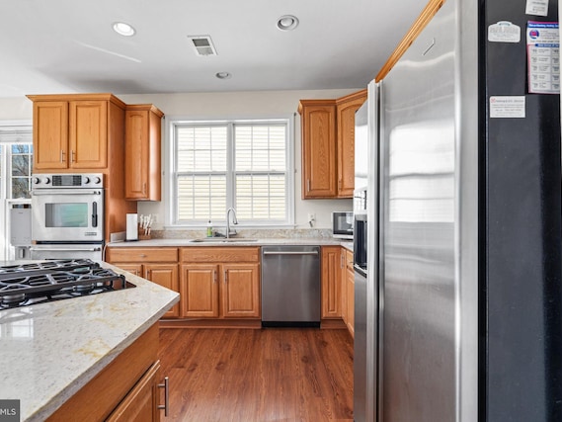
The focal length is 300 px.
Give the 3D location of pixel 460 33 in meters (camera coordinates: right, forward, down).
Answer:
(0.45, 0.77, -0.44)

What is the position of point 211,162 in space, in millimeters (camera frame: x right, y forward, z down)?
(-884, 3742, -613)

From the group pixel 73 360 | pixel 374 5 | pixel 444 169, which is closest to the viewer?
pixel 73 360

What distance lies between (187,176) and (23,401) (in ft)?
11.5

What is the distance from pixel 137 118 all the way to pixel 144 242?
4.63 feet

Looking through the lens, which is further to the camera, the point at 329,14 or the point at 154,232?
the point at 154,232

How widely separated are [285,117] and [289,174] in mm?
707

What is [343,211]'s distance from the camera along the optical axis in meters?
3.68

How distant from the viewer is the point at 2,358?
1.78ft

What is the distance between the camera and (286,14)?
228 cm

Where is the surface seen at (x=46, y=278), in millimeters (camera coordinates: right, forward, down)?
(-837, 1026, 240)

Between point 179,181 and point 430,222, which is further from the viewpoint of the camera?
point 179,181

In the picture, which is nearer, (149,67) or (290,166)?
(149,67)

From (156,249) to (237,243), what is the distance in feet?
2.72

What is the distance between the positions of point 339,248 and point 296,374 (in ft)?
4.13

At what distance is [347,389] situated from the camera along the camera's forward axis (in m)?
2.00

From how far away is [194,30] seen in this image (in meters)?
2.43

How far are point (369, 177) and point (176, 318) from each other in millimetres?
2554

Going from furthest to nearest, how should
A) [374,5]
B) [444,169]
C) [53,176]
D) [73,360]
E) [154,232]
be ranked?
[154,232], [53,176], [374,5], [444,169], [73,360]

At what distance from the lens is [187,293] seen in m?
2.97

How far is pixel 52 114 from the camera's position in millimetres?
2983

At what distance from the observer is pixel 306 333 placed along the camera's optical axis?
2.91m

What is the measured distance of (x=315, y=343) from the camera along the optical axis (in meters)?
2.69
